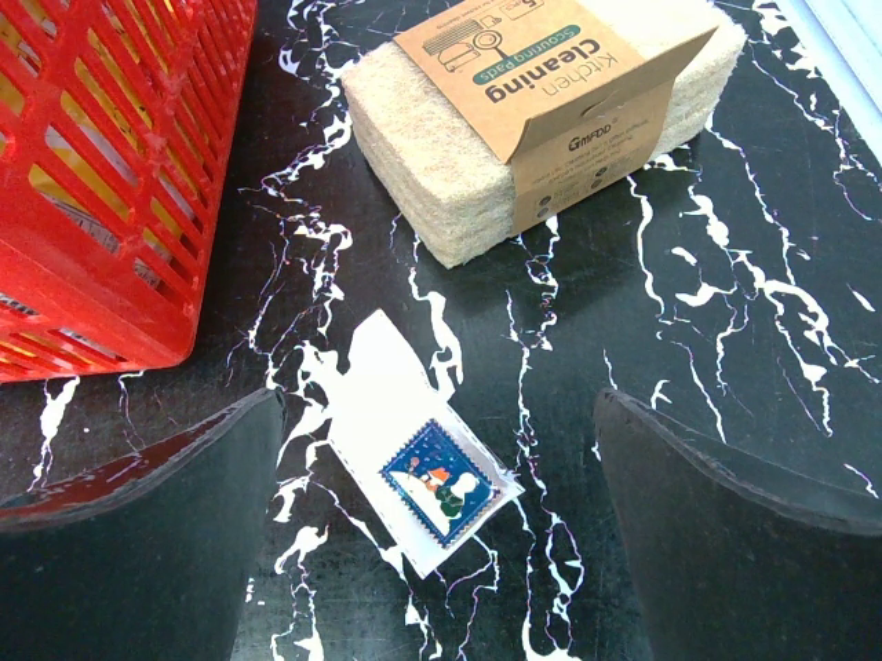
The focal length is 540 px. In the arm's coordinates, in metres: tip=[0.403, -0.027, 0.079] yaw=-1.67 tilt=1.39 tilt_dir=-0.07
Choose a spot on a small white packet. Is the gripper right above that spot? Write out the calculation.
Small white packet: pixel (430, 478)
Spot straight below the gripper: (463, 464)
Gap right in the image ≈ -0.012 m
Gap up in the image ≈ -0.004 m
Image right, in the arm's axes = (cos(yaw), sin(yaw)) = (cos(-1.67), sin(-1.67)) = (-0.099, -0.995)
Image up, in the arm's axes = (-sin(yaw), cos(yaw)) = (0.995, -0.099)
Move = gap right × image right + gap up × image up = -0.012 × (-0.099, -0.995) + (-0.004) × (0.995, -0.099) = (-0.003, 0.012) m
Goal = tip + move = (0.403, -0.027) + (-0.003, 0.012) = (0.400, -0.015) m
Length of the move = √((-0.003)² + 0.012²) = 0.012 m
Lined up (within 0.02 m)? 0.012 < 0.02, so yes
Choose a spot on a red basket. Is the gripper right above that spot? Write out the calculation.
Red basket: pixel (120, 90)
Spot straight below the gripper: (463, 464)
Gap right in the image ≈ -0.107 m
Gap up in the image ≈ 0.110 m
Image right, in the arm's axes = (cos(yaw), sin(yaw)) = (cos(-1.67), sin(-1.67)) = (-0.099, -0.995)
Image up, in the arm's axes = (-sin(yaw), cos(yaw)) = (0.995, -0.099)
Move = gap right × image right + gap up × image up = -0.107 × (-0.099, -0.995) + 0.110 × (0.995, -0.099) = (0.120, 0.096) m
Goal = tip + move = (0.403, -0.027) + (0.120, 0.096) = (0.523, 0.069) m
Length of the move = √(0.120² + 0.096²) = 0.154 m
Lined up (within 0.02 m)? 0.154 ≥ 0.02, so no
